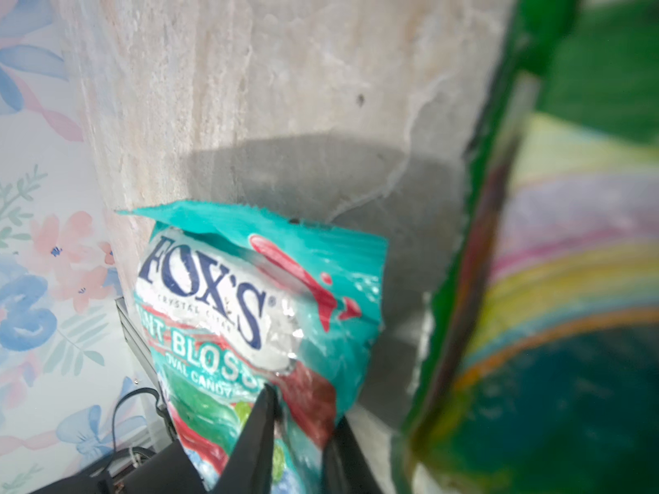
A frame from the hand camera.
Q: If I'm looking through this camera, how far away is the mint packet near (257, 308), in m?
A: 0.077 meters
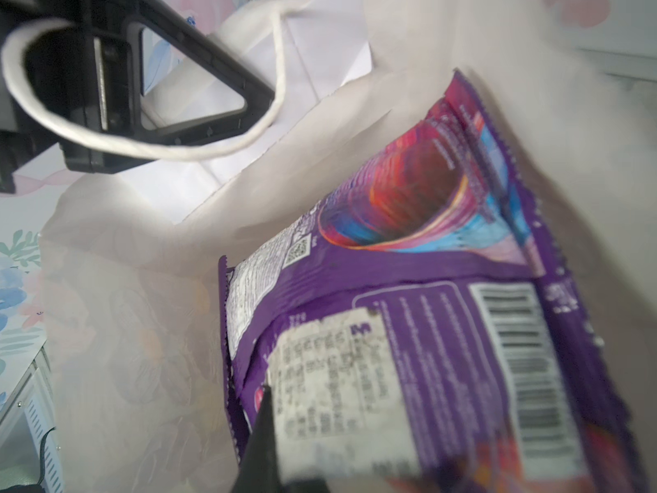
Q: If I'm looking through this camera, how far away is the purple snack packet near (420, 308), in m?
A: 0.065 meters
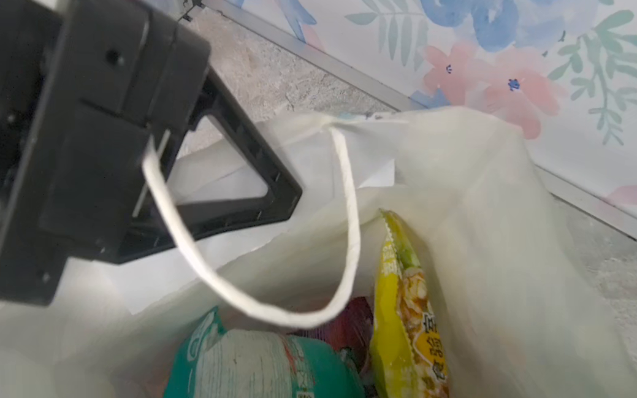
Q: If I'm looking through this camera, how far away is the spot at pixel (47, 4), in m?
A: 0.092 meters
